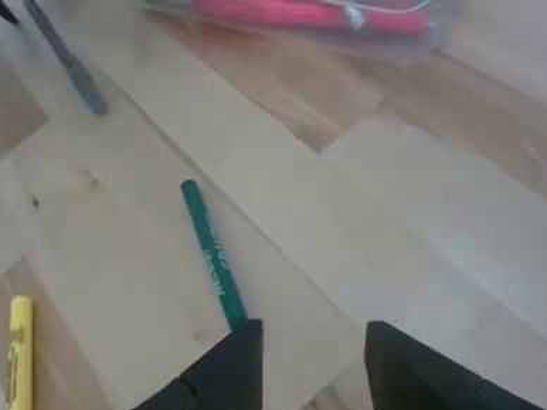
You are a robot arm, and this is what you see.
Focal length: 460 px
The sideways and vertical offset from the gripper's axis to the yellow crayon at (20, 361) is 12.1 cm left and 5.6 cm down.
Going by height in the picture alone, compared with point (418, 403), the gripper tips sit higher.
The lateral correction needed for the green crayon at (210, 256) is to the left.
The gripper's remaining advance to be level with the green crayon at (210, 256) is 9.6 cm.
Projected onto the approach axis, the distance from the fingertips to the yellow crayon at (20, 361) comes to 7.6 cm.
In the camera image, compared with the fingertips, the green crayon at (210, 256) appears higher.
